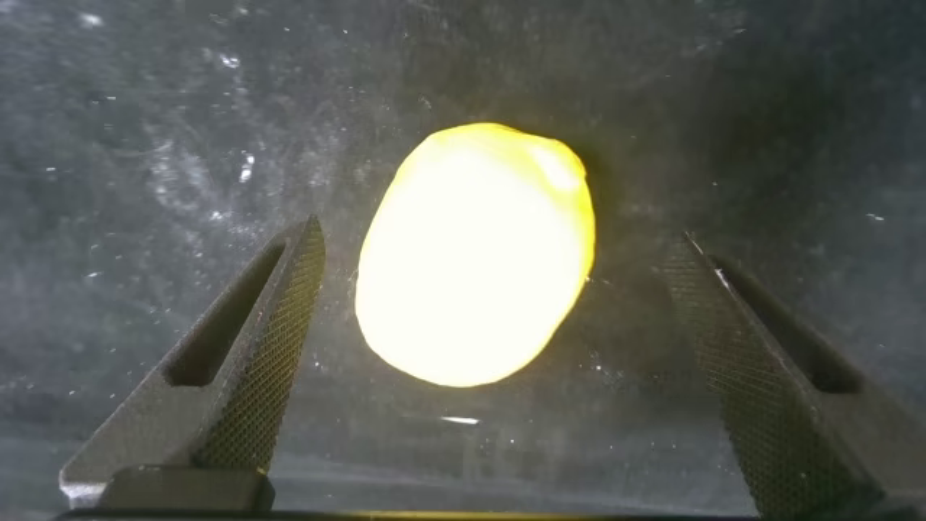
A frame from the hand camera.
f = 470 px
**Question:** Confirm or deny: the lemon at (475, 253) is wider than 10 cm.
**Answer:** No

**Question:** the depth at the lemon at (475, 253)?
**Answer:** 11.2 cm

